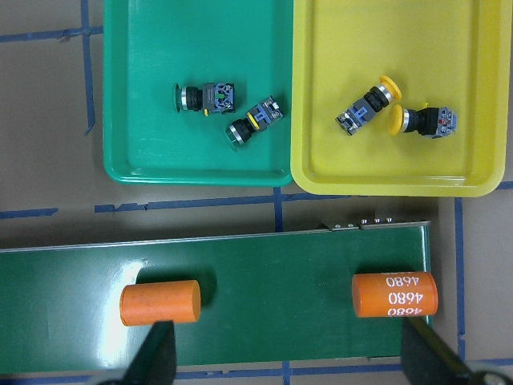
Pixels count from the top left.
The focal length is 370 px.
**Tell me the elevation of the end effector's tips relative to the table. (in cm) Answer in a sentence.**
I'd estimate 34.1 centimetres.

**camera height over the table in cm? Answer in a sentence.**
It's 49.8 centimetres up.

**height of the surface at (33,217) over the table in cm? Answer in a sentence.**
It's 0.0 centimetres up.

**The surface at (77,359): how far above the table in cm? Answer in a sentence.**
Its height is 7.3 centimetres.

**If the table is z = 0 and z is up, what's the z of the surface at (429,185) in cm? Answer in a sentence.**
Its height is 2.6 centimetres.

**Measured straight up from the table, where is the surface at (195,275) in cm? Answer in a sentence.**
Its height is 6.9 centimetres.

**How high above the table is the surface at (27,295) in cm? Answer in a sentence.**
Its height is 7.3 centimetres.

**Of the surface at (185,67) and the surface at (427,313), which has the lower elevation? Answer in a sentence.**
The surface at (185,67) is lower.

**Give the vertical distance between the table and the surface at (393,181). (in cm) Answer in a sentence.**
It's 1.5 centimetres up.

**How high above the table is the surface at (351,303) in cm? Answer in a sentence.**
Its height is 7.0 centimetres.

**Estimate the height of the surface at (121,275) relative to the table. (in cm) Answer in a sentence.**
Its height is 7.0 centimetres.

